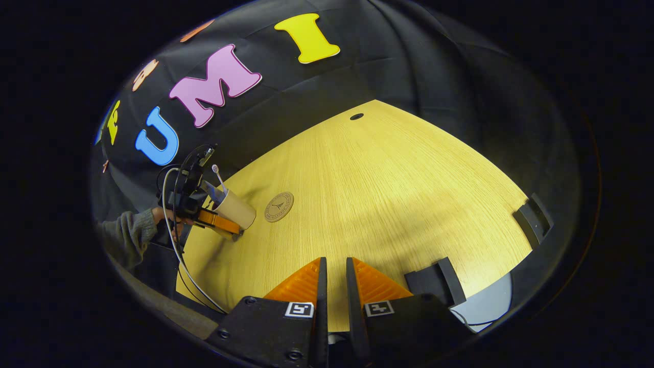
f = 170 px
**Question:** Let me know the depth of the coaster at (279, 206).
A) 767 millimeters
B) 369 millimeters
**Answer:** B

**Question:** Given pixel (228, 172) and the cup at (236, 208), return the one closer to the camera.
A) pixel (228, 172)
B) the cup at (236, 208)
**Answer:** B

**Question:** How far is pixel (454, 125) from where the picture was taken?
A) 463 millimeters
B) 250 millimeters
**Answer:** A

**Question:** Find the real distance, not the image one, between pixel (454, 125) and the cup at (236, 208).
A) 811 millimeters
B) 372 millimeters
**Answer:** A

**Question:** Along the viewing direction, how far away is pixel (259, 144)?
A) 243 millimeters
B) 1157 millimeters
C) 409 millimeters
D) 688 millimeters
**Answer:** D

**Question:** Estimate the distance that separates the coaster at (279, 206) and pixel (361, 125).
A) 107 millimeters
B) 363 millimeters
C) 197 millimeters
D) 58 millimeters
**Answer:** B

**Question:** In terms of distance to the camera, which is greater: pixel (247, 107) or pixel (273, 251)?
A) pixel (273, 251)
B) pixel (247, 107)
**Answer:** B

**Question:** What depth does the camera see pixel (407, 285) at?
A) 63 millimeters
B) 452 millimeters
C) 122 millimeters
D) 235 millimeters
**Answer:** C

